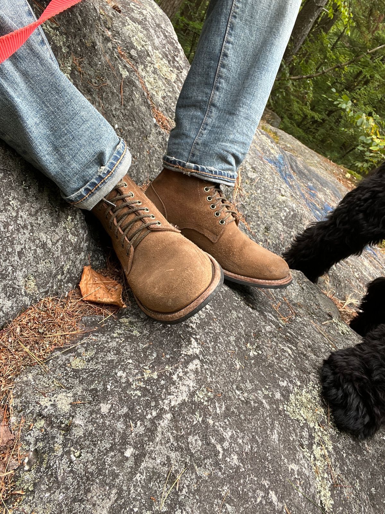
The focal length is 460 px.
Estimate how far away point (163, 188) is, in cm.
69.0
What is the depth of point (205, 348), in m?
0.58
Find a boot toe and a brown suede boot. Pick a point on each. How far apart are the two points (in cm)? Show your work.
Boot toe: at (173, 276), depth ≈ 56.8 cm
Brown suede boot: at (156, 256), depth ≈ 59.8 cm
Difference in the image plane ≈ 3.4 cm
Depth difference = 59.8 - 56.8 = 3.0 cm
Straight-line distance = sqrt(difference in the image plane^2 + depth difference^2) = sqrt(3.4^2 + 3.0^2) = 4.5 cm
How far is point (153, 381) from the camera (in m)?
0.53
